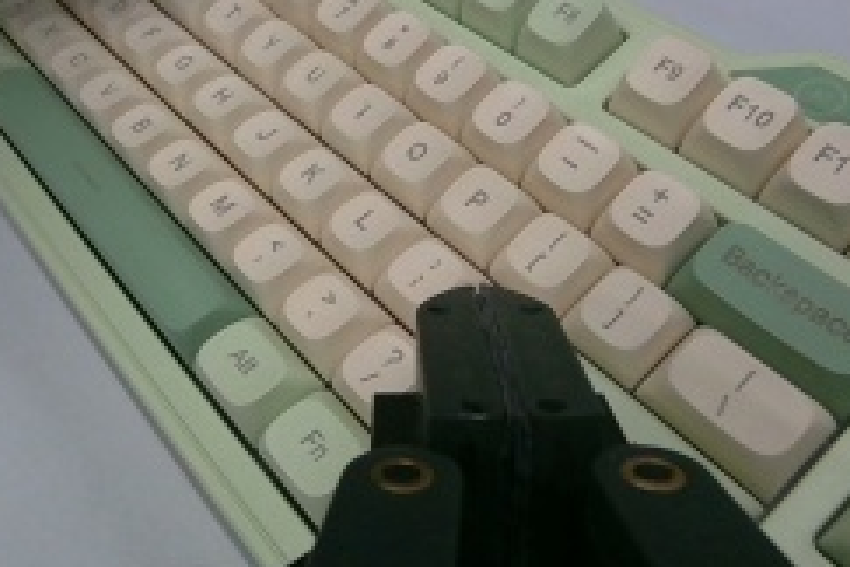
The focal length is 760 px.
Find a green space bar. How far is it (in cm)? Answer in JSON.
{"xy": [187, 299], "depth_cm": 15.8}
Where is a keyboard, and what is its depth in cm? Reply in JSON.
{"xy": [313, 117], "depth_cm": 18.0}
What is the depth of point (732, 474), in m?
0.122
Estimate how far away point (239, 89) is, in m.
0.186
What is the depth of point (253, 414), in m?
0.142
